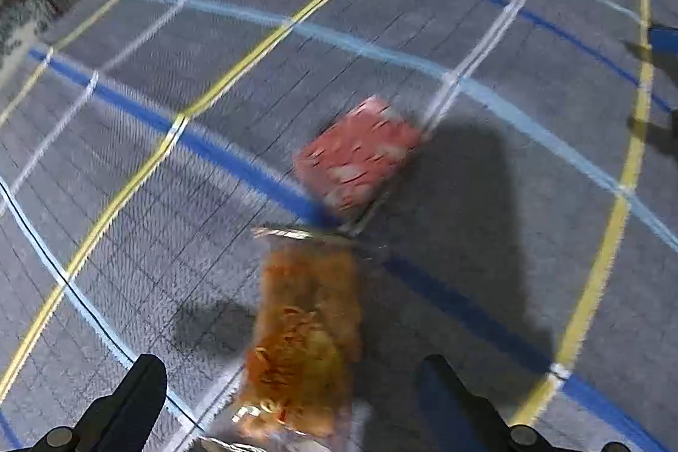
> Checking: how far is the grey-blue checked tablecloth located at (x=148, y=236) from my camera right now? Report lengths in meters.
0.177 m
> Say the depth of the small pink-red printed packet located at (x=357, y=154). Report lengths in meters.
0.139 m
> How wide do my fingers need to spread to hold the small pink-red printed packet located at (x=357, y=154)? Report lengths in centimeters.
3.2 cm
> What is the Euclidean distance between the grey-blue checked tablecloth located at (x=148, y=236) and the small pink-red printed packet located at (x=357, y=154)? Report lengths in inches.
4.2 in
